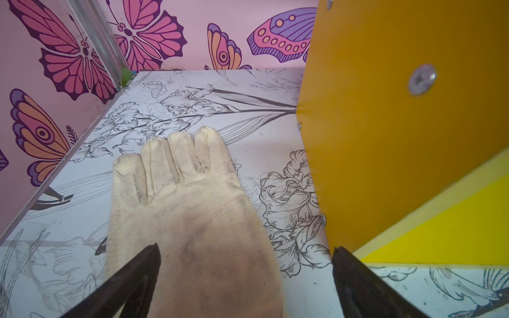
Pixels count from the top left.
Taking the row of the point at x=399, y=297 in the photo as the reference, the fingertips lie above it.
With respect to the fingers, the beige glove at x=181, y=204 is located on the left.
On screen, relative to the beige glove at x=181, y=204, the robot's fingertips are lower.
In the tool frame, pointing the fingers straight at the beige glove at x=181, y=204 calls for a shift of 0.063 m to the left and 0.036 m down.
